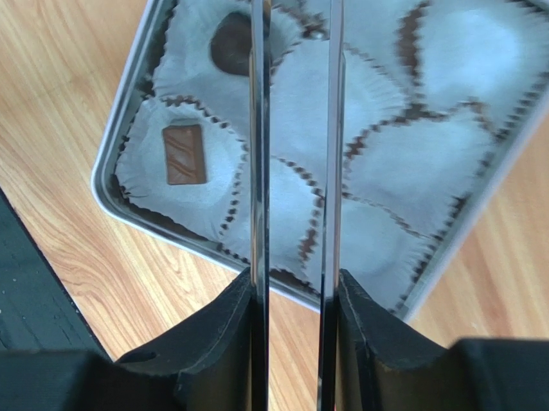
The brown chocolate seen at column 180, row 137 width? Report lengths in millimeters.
Roughly 21 millimetres
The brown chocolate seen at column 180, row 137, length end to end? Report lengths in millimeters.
Roughly 33 millimetres
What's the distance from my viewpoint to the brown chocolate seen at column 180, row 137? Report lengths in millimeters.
Roughly 235 millimetres
